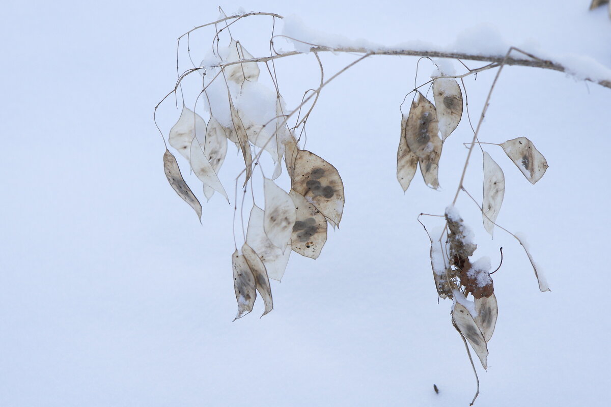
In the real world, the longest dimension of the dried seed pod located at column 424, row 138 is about 5.8 centimetres.
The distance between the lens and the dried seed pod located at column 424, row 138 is 39.6 centimetres.
